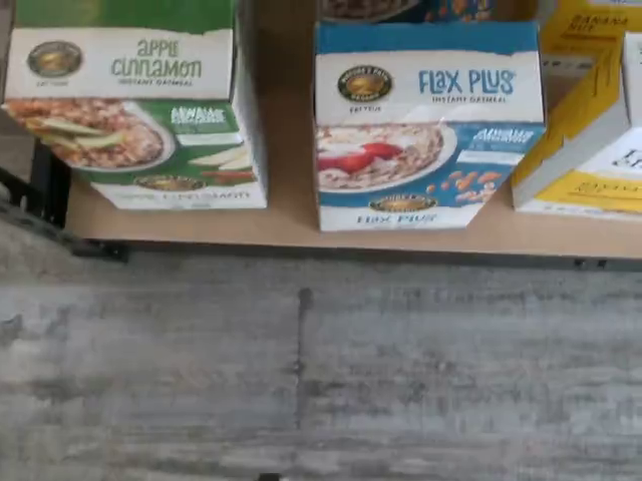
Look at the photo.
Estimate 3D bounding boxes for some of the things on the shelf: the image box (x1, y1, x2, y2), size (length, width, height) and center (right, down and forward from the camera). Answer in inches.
- blue oatmeal box: [315, 22, 545, 231], [4.7, 3.2, 8.1], [2.3, -2.4, 16.9] in

